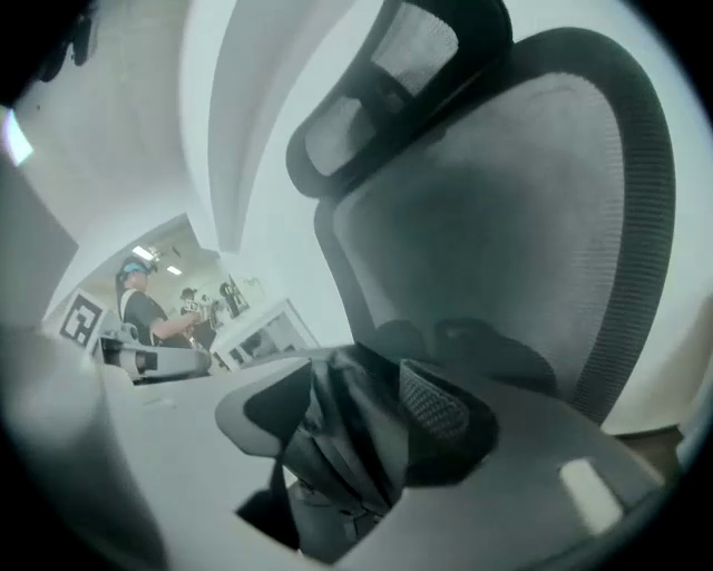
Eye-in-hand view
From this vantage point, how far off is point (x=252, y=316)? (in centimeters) 108.3 centimeters.
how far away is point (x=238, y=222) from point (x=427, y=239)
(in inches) 55.8 inches.
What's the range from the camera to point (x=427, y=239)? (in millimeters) 224 millimeters.
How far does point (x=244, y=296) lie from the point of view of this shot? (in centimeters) 167.9 centimeters.
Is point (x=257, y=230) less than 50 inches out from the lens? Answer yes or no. Yes.
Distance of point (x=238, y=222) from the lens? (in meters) 1.115 meters.
